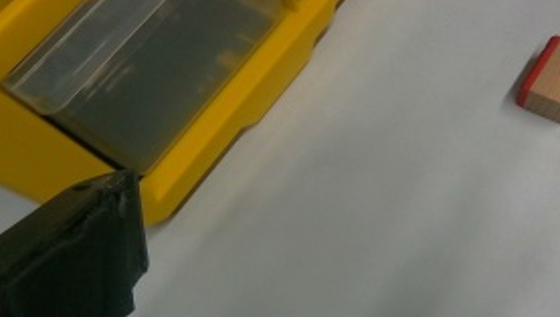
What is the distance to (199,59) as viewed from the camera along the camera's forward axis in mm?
201

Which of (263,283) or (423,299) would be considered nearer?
(423,299)

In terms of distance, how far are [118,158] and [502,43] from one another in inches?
7.67

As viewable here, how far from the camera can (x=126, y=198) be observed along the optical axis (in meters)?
0.082

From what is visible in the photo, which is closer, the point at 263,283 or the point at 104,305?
the point at 104,305

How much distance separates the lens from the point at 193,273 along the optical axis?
0.213 meters

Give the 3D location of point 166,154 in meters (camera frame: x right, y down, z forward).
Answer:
(-0.053, -0.002, 0.215)

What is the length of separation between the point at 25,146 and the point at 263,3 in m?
0.124

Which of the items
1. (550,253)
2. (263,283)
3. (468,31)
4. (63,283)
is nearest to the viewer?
(63,283)

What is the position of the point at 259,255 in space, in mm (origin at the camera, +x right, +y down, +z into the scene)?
(-9, 46, 207)

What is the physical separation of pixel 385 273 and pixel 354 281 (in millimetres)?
14

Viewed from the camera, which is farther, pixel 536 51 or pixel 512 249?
pixel 536 51

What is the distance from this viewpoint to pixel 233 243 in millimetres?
214

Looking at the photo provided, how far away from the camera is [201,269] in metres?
0.213

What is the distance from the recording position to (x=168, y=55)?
0.186 meters

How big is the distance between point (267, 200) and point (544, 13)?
0.574ft

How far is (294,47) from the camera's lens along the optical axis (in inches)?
9.13

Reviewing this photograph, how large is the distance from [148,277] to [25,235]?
161 mm

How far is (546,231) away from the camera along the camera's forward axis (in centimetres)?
17.5

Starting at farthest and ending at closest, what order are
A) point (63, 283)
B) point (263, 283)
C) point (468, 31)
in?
point (468, 31) > point (263, 283) > point (63, 283)

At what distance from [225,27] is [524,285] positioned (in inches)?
6.71

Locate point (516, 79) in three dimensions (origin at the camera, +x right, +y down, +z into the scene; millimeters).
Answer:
(117, -39, 209)

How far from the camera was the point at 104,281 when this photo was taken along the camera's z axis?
0.247 feet
